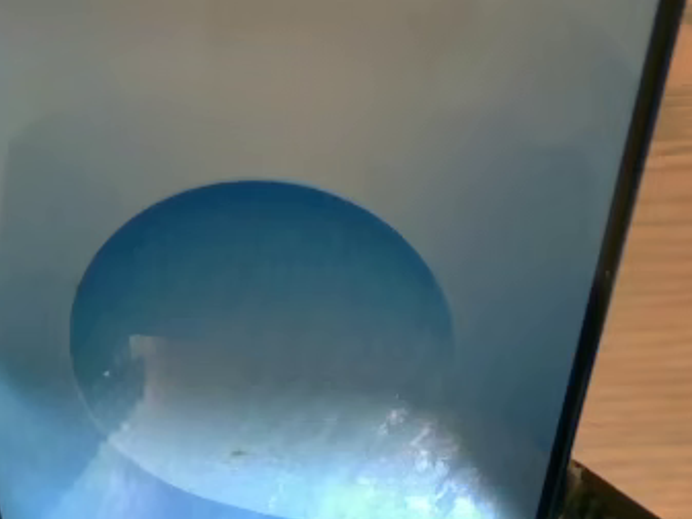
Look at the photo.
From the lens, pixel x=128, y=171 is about 6.8 cm away.
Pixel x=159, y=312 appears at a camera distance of 7.4 cm.
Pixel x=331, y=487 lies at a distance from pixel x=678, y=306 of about 10.6 cm.
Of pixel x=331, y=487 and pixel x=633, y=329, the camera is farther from pixel x=633, y=329.
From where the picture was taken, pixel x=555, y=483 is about 9.0 cm away.
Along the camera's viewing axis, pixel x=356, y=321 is 7.7 cm out.
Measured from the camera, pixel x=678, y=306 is 15.7 cm away.
